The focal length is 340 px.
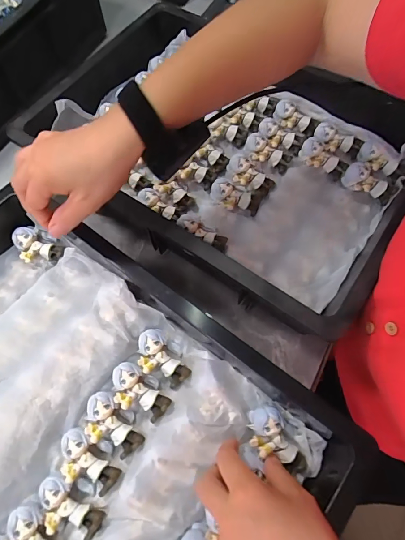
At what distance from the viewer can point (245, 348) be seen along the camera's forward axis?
311mm

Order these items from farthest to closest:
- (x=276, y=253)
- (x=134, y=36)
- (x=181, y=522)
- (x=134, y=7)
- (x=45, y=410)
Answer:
(x=134, y=7), (x=134, y=36), (x=276, y=253), (x=45, y=410), (x=181, y=522)

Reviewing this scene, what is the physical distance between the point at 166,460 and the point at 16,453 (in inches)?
5.26

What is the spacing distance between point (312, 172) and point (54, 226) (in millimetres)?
319

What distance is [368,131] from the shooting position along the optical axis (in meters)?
0.424

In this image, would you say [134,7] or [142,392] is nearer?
[142,392]

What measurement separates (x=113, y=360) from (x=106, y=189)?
16.9 centimetres

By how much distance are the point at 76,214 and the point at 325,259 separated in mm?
273

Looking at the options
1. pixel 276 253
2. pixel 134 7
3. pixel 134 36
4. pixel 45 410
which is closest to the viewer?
pixel 45 410

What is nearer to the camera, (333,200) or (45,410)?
(45,410)

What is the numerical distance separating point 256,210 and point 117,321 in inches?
8.44

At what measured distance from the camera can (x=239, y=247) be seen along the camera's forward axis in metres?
0.413

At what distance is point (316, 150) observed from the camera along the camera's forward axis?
43.1 cm

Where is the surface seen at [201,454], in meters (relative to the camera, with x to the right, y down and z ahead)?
(-0.001, 0.166, 0.310)

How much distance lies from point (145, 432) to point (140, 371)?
0.056m

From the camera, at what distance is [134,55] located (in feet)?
1.649

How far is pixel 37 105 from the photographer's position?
1.422ft

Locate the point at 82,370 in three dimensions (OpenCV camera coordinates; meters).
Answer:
(-0.117, 0.099, 0.336)

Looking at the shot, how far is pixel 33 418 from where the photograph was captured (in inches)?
12.45

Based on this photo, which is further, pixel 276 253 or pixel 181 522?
pixel 276 253

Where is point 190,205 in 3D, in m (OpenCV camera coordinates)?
(-0.016, -0.082, 0.438)

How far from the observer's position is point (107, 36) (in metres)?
0.592

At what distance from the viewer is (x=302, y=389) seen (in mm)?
297
